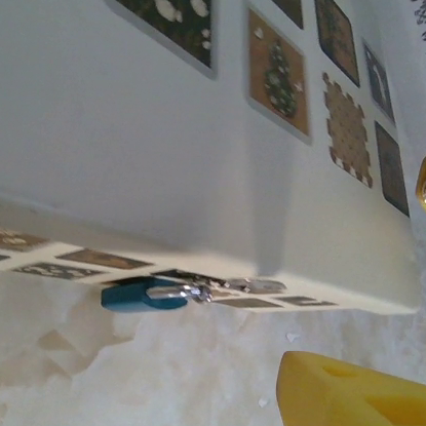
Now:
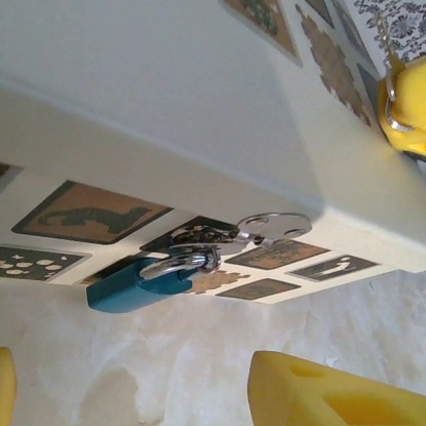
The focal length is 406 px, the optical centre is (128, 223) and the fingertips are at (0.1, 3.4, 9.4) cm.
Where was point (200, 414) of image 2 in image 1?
[164, 343]
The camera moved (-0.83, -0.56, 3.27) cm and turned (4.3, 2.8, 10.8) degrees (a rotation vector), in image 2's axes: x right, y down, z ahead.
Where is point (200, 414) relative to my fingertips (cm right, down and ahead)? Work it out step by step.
In image 1: (164, 343)
Lens distortion: small
Corrected for the turn = (164, 343) rotated by (-4.3, -2.8, -10.8) degrees = (170, 369)
Shift in y = 369 - 414 = -45 px
Pixels from centre = 369 - 223 = 146 px
Depth = (focal length · move down - pixels from centre · move ahead) / shift = (406 · (-0.56) - 146 · 3.27) / (-45) = (-227.36 - 477.42) / (-45) = -704.78 / (-45) = 15.7 cm
Right of the camera = (x - centre x) · depth / focal length = (200 - 128) · 15.7 / 406 = 2.8 cm
Down from the camera = (y - centre y) · depth / focal length = (414 - 223) · 15.7 / 406 = 7.4 cm
Offset = (right, down, depth) - fingertips = (2.8, 7.4, 15.7) - (0.1, 3.4, 9.4) = (2.7, 4.0, 6.3) cm
Between the fingers? no
